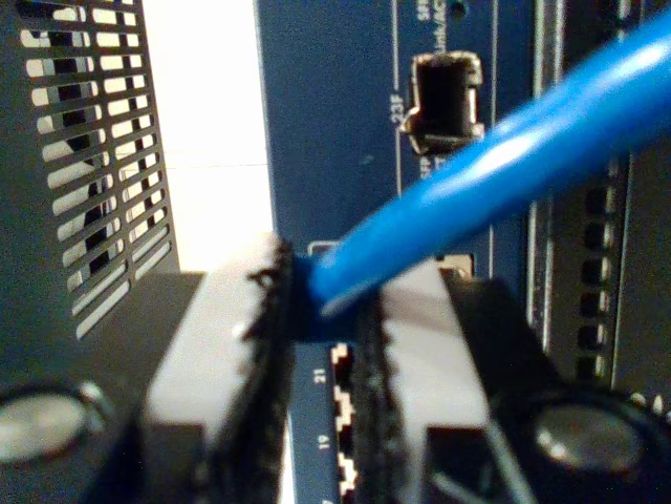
In three-dimensional space, how far apart are pixel (x=464, y=271) and the network switch at (x=336, y=126)?
About 35mm, straight-line.
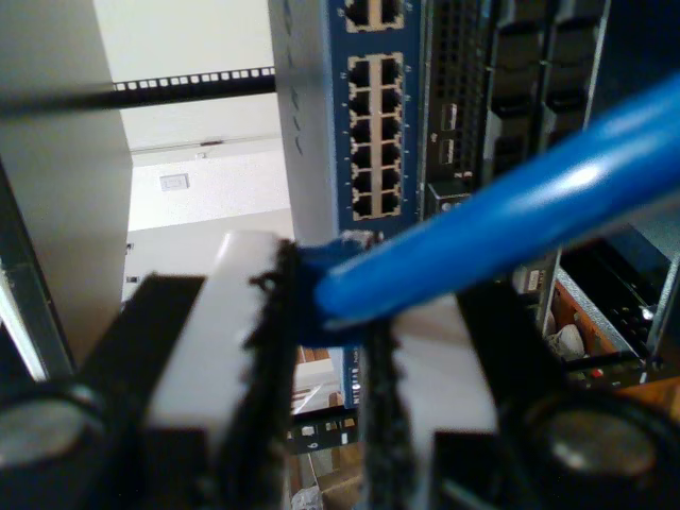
In three-dimensional space, how far apart are pixel (x=330, y=72) and the switch at (x=372, y=118)?
About 32mm, straight-line.
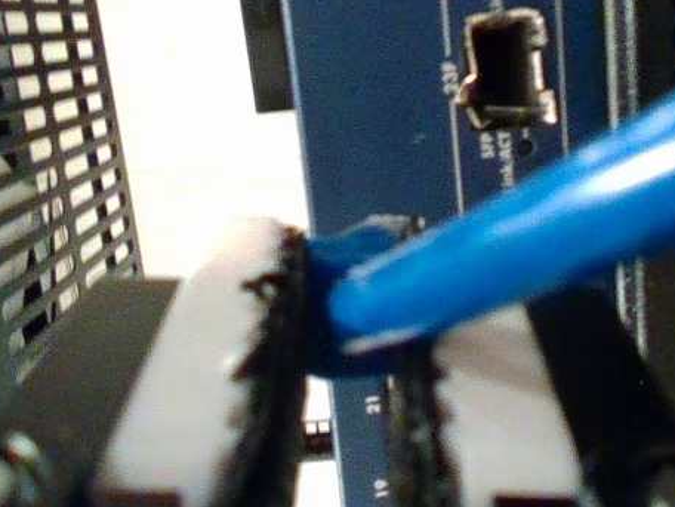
In three-dimensional space, how far apart are pixel (x=509, y=150) and the open port at (x=502, y=71)?
About 11mm, straight-line.
